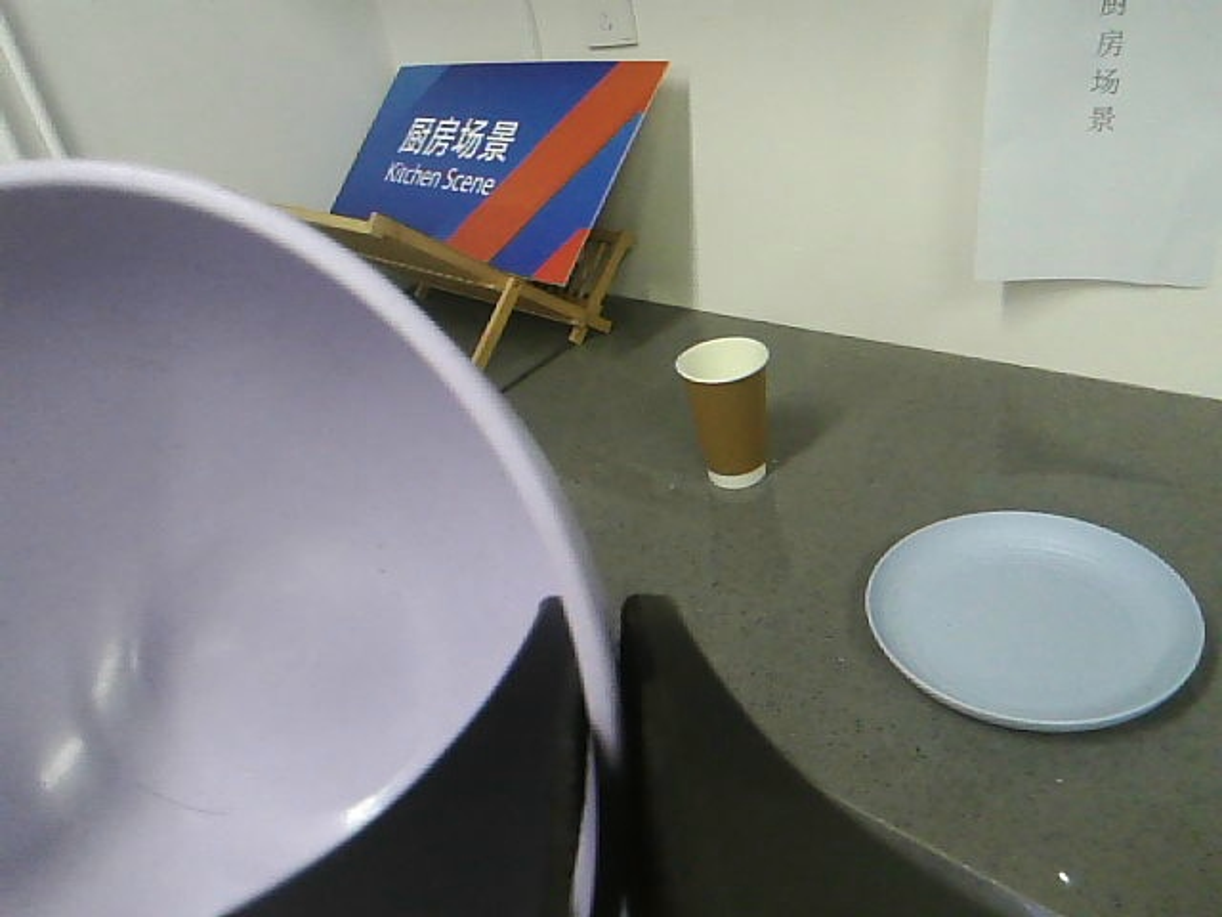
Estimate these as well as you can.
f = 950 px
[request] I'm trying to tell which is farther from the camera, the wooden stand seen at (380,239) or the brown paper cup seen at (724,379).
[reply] the wooden stand
